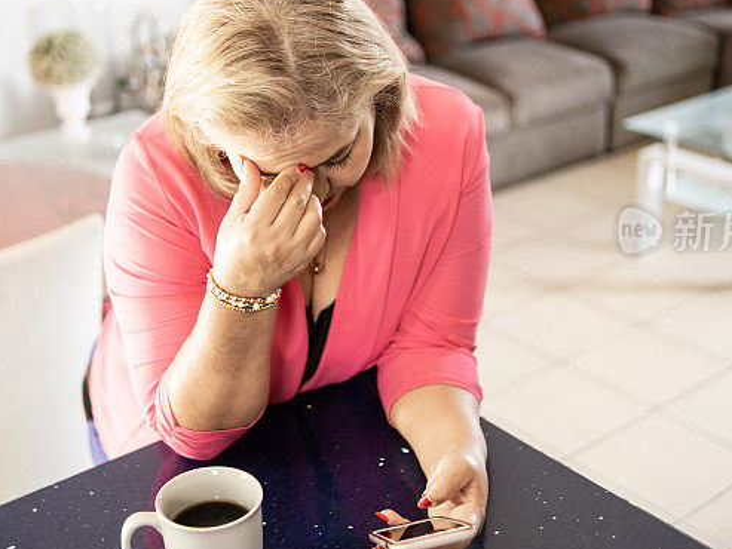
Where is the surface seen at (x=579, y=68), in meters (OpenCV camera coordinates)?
(0.82, -0.79, 3.88)

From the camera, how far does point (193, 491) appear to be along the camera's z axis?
0.87 m

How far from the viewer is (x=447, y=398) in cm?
110

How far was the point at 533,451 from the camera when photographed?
1044 mm

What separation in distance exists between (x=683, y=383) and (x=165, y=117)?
1863mm

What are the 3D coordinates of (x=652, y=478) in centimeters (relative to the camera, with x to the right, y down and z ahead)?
(62, 44, 224)

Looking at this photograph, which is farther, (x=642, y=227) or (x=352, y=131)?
(x=642, y=227)

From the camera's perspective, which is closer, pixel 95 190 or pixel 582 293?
pixel 95 190

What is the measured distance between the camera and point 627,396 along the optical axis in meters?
2.54

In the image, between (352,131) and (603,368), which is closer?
(352,131)

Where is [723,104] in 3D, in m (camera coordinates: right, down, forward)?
(1.28, -0.61, 3.62)

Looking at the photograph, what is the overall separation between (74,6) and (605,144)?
2.12 metres

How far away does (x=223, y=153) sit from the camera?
109 centimetres

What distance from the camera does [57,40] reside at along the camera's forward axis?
3.11 meters

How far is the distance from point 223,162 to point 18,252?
514 millimetres

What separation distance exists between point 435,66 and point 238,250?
10.1ft

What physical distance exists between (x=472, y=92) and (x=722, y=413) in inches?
62.8

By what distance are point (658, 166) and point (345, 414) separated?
2.49 m

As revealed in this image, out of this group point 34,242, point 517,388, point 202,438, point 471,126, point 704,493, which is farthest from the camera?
point 517,388

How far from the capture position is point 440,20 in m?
3.96

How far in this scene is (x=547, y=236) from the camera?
3445mm

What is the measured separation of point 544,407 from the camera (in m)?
2.51

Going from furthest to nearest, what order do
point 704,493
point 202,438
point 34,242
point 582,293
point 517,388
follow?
point 582,293 → point 517,388 → point 704,493 → point 34,242 → point 202,438
